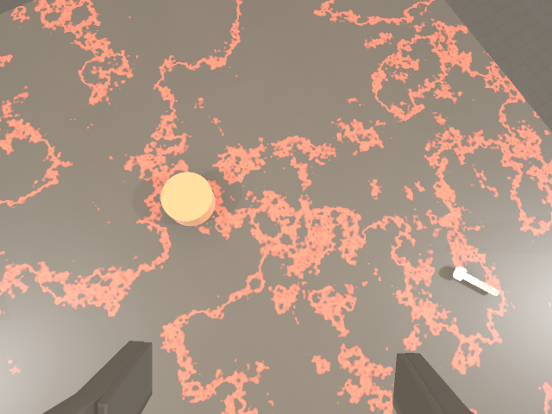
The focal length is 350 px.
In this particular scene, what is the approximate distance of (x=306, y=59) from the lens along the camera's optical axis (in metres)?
0.338

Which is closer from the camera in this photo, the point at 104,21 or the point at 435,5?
the point at 104,21

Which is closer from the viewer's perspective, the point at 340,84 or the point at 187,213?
the point at 187,213

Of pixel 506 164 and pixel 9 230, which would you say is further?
pixel 506 164

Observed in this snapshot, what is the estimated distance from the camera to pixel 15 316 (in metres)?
0.271

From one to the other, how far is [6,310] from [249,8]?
342 millimetres

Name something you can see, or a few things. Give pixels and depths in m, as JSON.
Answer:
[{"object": "cylinder", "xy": [188, 198], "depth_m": 0.277}, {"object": "bolt", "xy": [463, 275], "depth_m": 0.289}]

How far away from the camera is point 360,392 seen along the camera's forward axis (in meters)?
0.274

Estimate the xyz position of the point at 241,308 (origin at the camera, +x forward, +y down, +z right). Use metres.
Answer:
(0.283, 0.082, -0.028)

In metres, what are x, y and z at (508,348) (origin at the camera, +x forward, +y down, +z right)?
(0.289, 0.117, 0.193)

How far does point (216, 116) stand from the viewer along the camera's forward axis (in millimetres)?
318

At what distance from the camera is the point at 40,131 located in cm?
30.5

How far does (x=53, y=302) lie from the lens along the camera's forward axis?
0.901 feet

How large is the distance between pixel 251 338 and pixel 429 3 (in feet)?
1.226

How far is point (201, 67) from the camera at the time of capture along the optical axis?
32.9 centimetres

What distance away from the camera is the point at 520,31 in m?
1.313

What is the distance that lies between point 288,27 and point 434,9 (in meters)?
0.154

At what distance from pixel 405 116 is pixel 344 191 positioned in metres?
0.097
